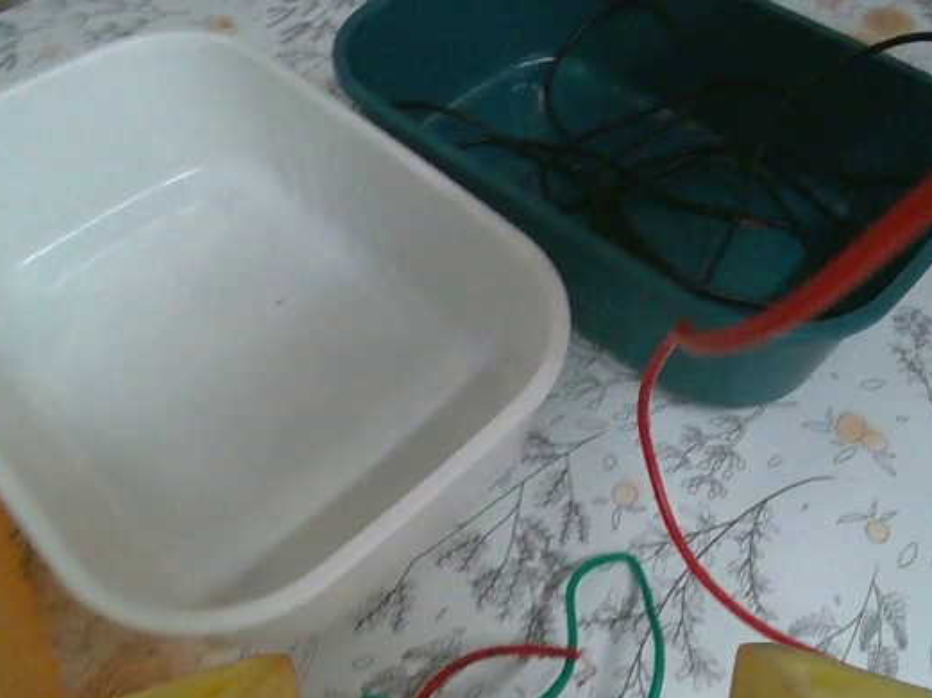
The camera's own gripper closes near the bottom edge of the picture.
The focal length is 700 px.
| the teal tray at (630, 330) approach-axis distance ahead of gripper (m) | 0.171 |
| fingertip-to-teal tray at (630, 330) lateral offset (m) | 0.044 right |
